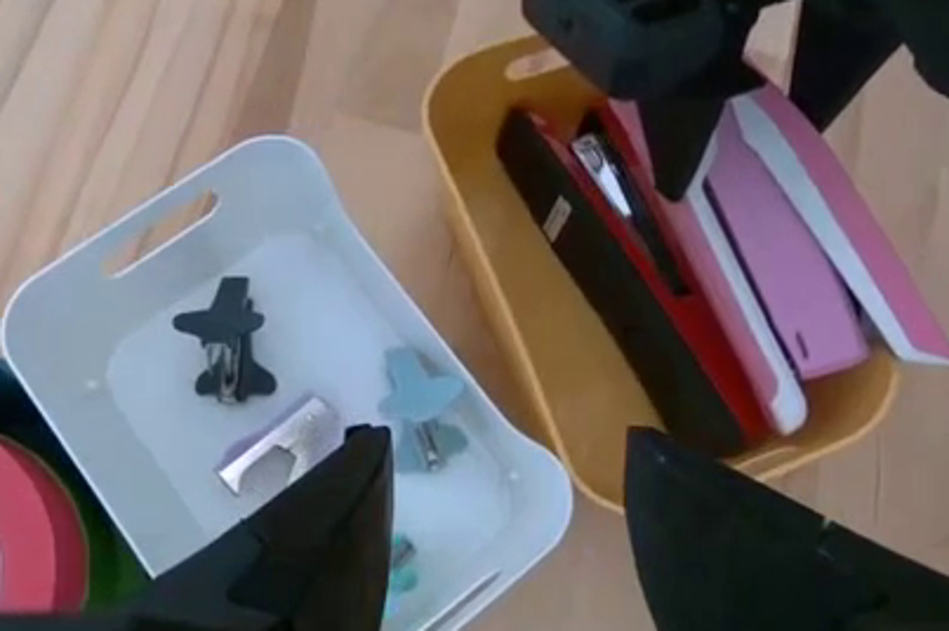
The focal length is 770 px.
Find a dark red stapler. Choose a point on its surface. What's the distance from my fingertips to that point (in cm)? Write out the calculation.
Where the fingertips would meet: at (515, 467), depth ≈ 11.0 cm
Dark red stapler: at (622, 260), depth ≈ 32.9 cm
Ahead = object depth − fingertip depth = 32.9 − 11.0 = 21.9 cm
Right of the fingertips ≈ 6.7 cm
Down from the fingertips ≈ -5.1 cm
Distance = √(ahead² + right² + down²) = √(21.9² + 6.7² + (-5.1)²) = 23.5 cm
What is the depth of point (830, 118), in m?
0.294
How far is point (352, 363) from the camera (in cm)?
35.8
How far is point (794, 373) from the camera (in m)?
0.298
